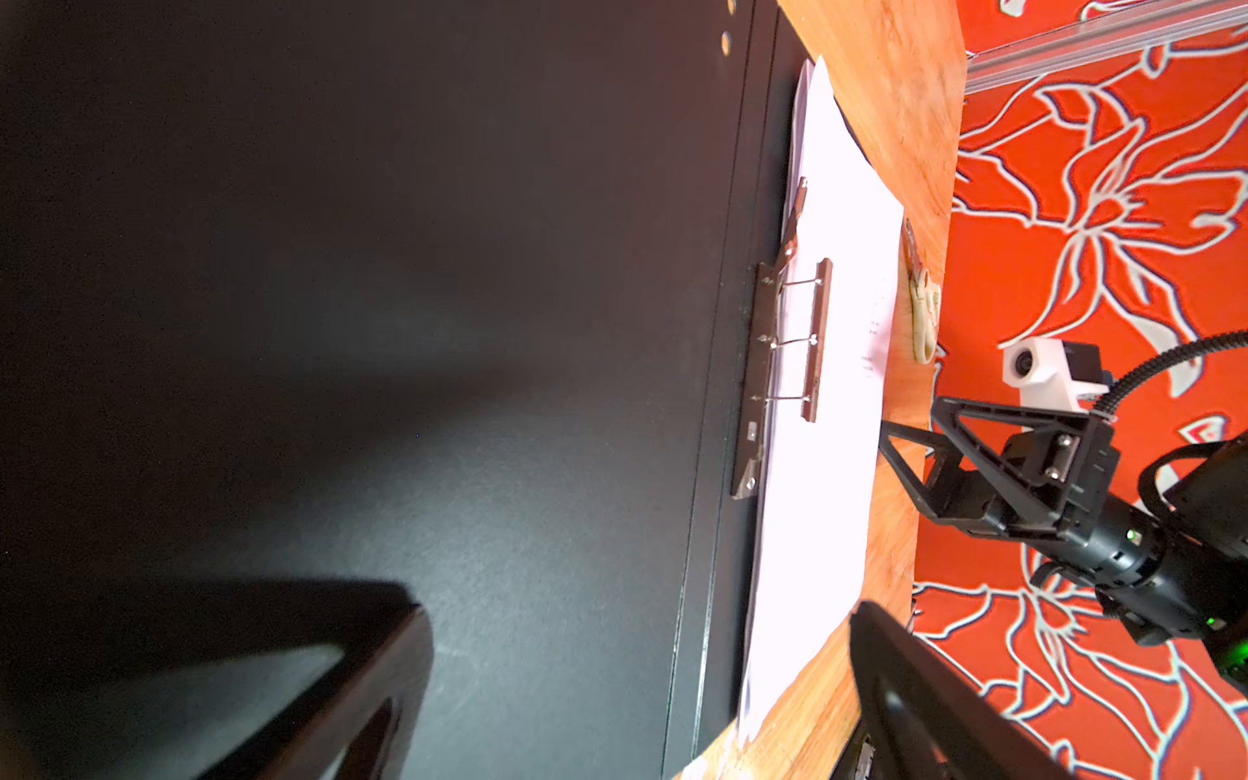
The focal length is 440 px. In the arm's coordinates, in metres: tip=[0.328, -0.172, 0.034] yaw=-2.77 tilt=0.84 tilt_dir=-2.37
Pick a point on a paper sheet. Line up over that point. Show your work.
Paper sheet: pixel (821, 456)
Spot straight below the gripper: (536, 565)
Gap right in the image ≈ 0.210 m
Gap up in the image ≈ -0.025 m, ignoring height (the point only appears above the landing spot because of the viewpoint)
Image right, in the arm's axes = (cos(yaw), sin(yaw)) = (cos(-2.77), sin(-2.77)) = (-0.932, -0.363)
Image up, in the arm's axes = (-sin(yaw), cos(yaw)) = (0.363, -0.932)
Move = gap right × image right + gap up × image up = 0.210 × (-0.932, -0.363) + (-0.025) × (0.363, -0.932) = (-0.205, -0.053) m
New position = tip + move = (0.328, -0.172) + (-0.205, -0.053) = (0.123, -0.225) m
Length of the move = √((-0.205)² + (-0.053)²) = 0.212 m
Already lined up (within 0.02 m)? 0.212 ≥ 0.02, so no
